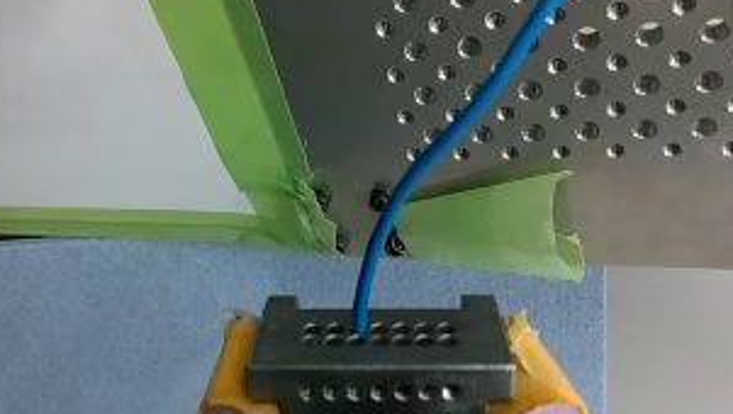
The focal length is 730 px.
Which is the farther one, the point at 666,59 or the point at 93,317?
the point at 93,317

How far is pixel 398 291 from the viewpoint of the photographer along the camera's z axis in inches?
16.61

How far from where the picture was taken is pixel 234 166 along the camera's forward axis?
353mm

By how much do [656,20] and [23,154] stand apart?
313mm

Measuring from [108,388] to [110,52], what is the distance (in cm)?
27.1

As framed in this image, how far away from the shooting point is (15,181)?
0.410 m

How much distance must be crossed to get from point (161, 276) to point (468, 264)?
198mm

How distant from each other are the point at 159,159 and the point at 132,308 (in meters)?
0.135

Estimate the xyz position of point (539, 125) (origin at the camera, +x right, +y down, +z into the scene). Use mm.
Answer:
(68, -32, 291)

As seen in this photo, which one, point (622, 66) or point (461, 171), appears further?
point (461, 171)

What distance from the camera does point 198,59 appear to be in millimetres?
309

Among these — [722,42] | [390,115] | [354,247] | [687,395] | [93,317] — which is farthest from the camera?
[687,395]

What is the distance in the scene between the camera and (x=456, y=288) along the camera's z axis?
417 millimetres

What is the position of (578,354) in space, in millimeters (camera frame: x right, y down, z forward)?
(126, 88, 433)

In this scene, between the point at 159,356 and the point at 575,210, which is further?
the point at 159,356

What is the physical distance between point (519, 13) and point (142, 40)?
0.155m

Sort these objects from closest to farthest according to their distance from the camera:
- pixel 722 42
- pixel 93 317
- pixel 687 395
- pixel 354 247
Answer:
pixel 722 42 < pixel 354 247 < pixel 93 317 < pixel 687 395

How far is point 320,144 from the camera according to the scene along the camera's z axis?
0.327 meters

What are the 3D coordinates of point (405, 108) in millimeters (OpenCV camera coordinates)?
(16, -40, 300)

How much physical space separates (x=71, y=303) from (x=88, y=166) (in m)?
0.122

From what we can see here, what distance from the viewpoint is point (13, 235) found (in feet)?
1.472

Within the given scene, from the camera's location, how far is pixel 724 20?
0.799 ft

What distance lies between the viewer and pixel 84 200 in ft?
1.341
